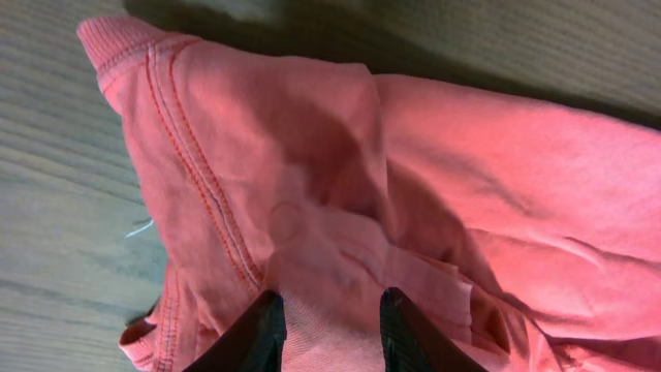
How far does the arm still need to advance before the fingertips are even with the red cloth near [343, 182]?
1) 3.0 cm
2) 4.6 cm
2) 4.6 cm

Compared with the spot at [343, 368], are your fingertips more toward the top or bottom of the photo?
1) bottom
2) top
2) top

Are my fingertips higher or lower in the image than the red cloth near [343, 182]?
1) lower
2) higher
1) lower

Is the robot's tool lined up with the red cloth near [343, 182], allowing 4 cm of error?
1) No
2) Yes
2) Yes

